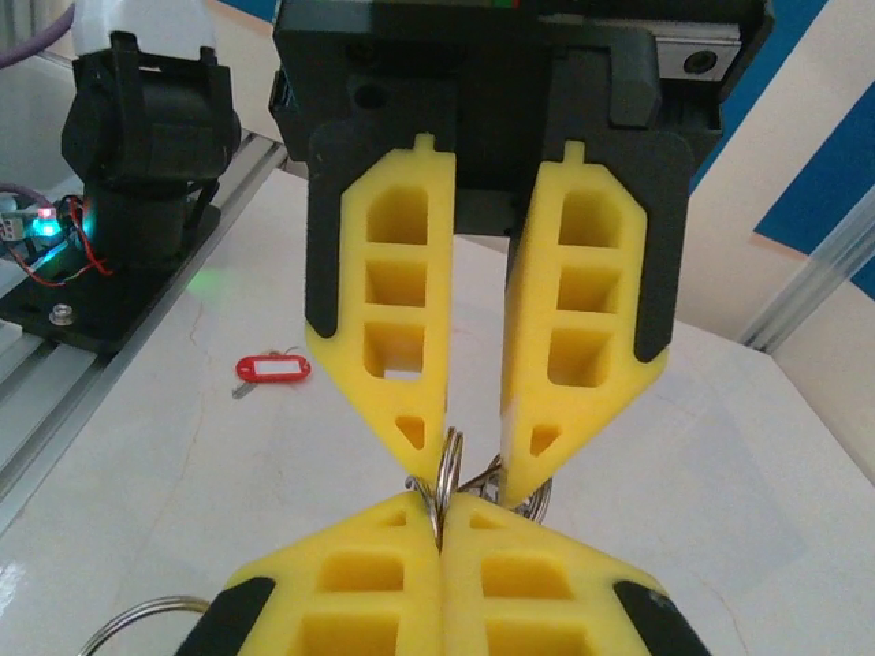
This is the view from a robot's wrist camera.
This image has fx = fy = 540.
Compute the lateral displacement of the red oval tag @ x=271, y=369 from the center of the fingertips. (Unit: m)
left by 0.112 m
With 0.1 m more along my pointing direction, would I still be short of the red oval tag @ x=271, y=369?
yes
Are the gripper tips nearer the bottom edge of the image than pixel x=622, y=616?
no
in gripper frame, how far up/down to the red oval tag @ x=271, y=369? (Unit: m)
down by 0.112 m
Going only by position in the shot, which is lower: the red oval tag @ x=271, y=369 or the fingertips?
the fingertips
